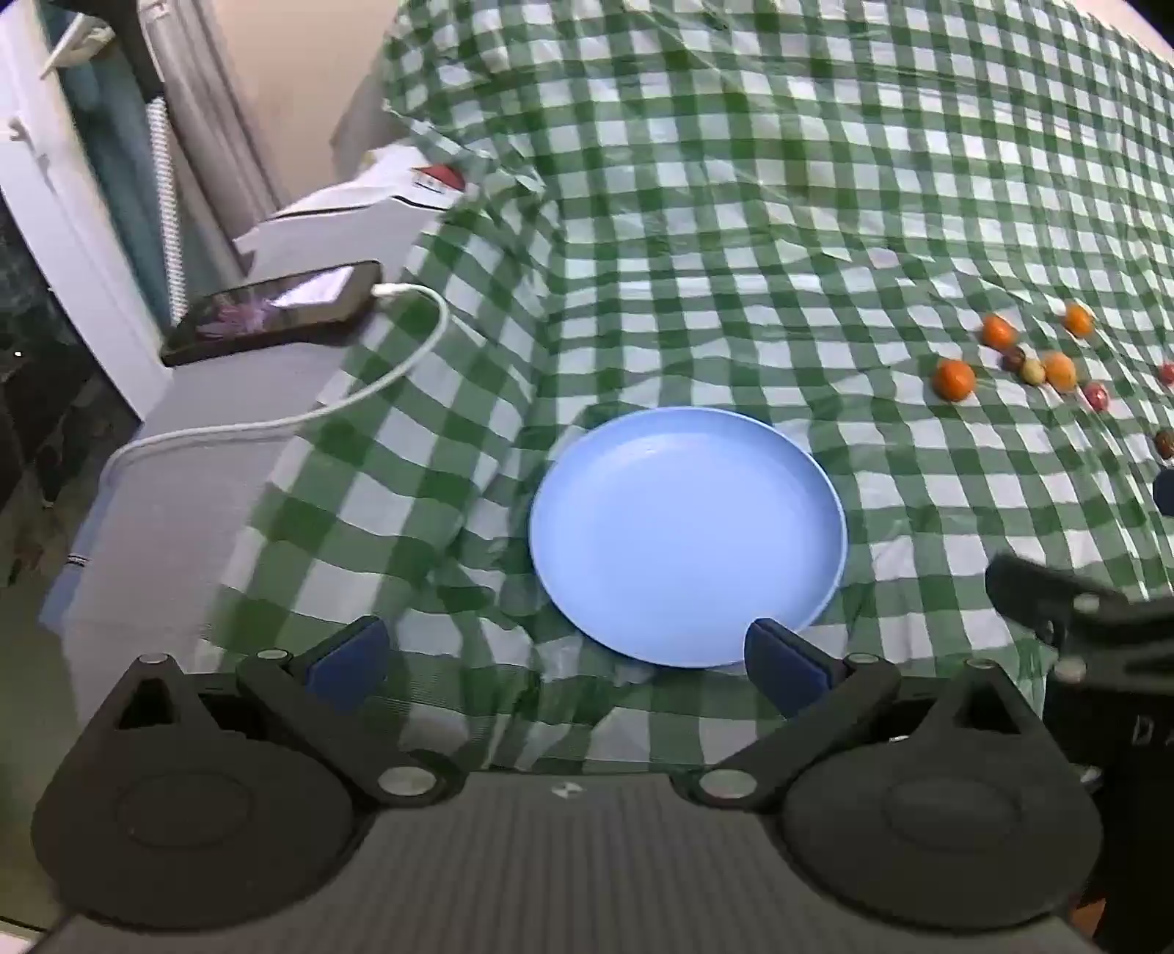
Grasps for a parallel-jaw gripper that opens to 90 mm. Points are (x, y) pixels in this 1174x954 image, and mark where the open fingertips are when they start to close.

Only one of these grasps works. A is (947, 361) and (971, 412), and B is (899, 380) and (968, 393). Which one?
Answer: A

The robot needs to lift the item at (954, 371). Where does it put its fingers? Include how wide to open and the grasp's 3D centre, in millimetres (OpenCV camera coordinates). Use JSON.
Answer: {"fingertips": [[924, 369], [981, 399]], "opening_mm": 61, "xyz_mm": [341, -95, 396]}

